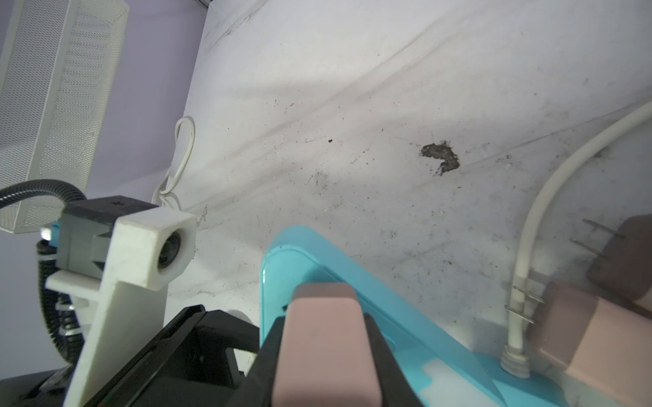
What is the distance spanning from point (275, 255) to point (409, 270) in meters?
0.138

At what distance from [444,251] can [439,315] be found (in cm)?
4.6

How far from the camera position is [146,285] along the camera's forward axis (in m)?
0.102

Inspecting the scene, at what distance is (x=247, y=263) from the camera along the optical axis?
31.2 cm

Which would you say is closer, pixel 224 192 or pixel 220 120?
pixel 224 192

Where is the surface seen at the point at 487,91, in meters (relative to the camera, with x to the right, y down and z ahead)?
(0.130, -0.078, 0.180)

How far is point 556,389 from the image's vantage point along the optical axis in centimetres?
13.1

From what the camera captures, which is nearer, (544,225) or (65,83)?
(544,225)

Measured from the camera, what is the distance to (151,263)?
0.334ft

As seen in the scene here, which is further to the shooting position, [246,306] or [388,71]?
[246,306]

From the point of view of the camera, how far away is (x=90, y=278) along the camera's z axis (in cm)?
10.4

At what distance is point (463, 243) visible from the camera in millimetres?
175

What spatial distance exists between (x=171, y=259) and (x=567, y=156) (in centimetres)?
24.5

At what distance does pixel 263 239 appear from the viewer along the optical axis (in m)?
0.300

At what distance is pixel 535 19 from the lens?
6.64 inches

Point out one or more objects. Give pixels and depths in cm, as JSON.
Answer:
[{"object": "pink plug", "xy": [324, 335], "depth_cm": 6.5}]

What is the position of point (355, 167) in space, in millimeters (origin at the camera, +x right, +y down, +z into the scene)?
(34, -28, 237)

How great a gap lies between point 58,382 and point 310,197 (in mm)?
213
